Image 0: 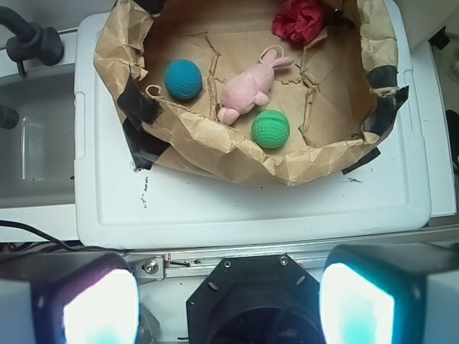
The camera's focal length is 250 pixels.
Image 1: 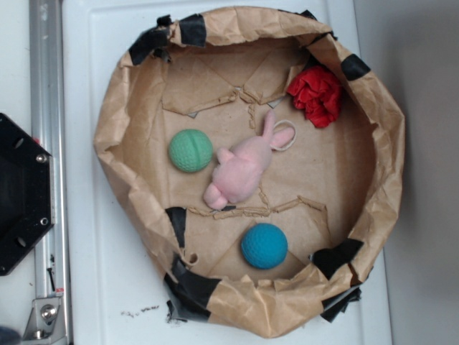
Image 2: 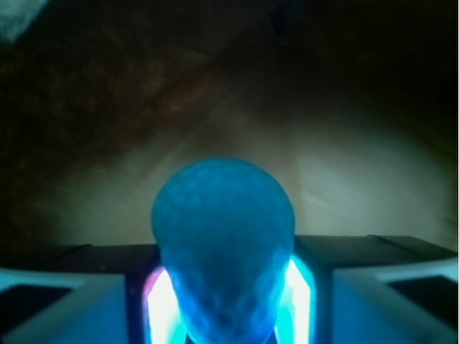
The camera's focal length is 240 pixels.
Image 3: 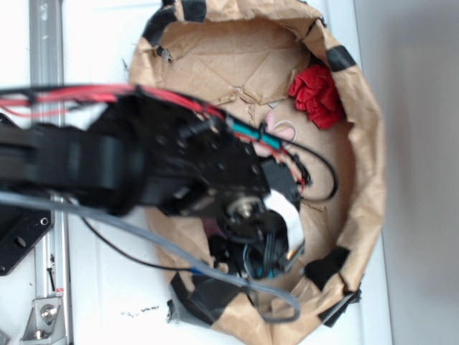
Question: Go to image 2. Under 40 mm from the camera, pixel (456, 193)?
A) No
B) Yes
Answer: A

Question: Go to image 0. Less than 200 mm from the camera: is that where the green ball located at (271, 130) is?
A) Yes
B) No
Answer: B

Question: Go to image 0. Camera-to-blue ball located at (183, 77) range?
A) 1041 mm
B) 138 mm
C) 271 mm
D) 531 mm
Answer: C

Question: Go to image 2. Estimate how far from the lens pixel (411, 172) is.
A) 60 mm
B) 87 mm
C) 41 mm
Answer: B

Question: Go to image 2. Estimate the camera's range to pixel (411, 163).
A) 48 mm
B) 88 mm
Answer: B

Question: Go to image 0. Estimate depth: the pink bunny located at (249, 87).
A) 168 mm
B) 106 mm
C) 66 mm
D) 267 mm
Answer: D

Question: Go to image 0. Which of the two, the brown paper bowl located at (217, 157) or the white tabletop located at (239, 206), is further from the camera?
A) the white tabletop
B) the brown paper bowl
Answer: A

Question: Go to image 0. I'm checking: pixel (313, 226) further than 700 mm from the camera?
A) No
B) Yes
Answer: A

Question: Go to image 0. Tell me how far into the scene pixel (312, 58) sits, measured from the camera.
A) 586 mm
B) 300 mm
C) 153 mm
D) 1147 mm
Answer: B

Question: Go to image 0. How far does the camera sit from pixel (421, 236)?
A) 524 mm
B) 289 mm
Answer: B

